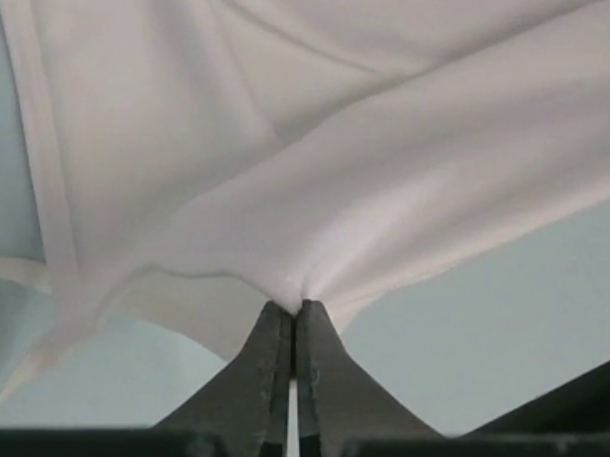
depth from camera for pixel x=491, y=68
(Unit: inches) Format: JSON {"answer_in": 10}
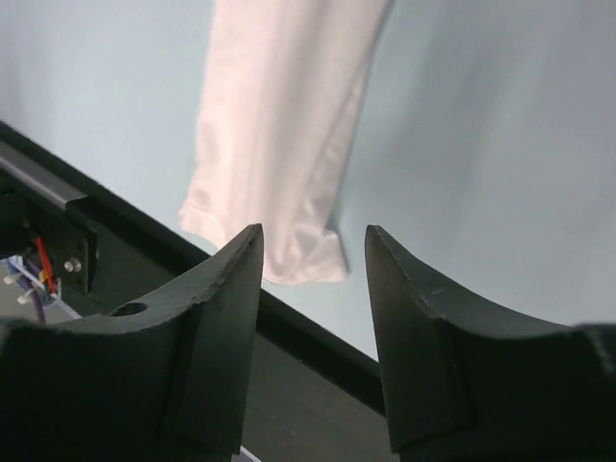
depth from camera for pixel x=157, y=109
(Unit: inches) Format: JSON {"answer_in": 9}
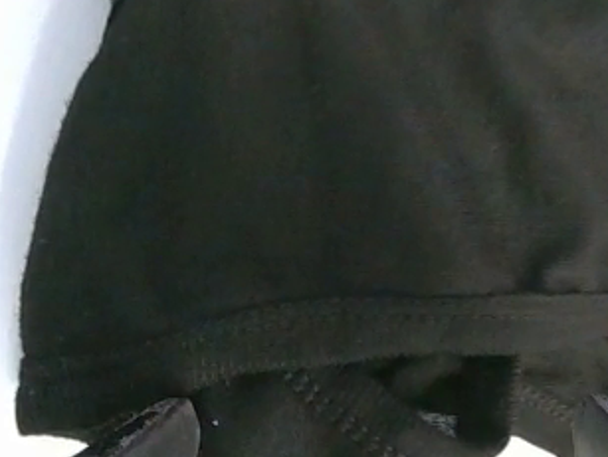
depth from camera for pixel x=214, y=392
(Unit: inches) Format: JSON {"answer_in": 6}
